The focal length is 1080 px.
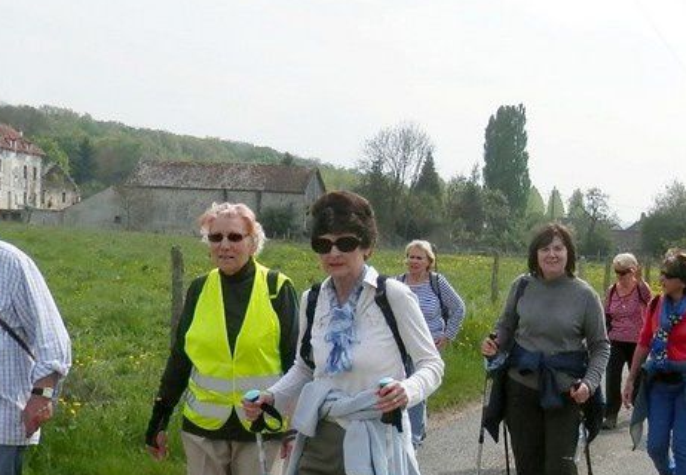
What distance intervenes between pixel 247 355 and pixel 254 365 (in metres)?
0.06

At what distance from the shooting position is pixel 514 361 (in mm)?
6683

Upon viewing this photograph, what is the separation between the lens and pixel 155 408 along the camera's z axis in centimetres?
531

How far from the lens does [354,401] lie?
430 centimetres

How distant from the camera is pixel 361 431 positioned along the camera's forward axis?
428 cm

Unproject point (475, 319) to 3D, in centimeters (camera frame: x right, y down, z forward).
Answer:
(215, 133, 1738)

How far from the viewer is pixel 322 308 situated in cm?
459

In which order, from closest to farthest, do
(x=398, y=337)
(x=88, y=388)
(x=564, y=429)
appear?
(x=398, y=337), (x=564, y=429), (x=88, y=388)

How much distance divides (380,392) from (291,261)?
29065mm

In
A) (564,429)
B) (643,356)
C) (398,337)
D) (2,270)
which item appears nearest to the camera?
(398,337)

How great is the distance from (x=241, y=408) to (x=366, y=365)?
2.47 ft

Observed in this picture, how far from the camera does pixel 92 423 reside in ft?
28.0

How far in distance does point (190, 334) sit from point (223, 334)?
0.56 ft

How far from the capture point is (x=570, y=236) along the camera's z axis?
6570 mm

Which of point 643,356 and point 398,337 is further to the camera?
point 643,356

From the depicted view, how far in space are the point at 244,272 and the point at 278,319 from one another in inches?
10.9

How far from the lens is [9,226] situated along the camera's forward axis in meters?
48.1

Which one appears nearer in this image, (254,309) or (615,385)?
(254,309)

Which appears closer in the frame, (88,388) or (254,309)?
(254,309)

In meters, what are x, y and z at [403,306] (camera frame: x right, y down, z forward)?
(0.25, 0.28, 4.43)

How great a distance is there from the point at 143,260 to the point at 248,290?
2611 cm

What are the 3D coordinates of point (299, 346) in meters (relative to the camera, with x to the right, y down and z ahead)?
(-0.19, 0.47, 4.66)

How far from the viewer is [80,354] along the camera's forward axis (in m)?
14.0
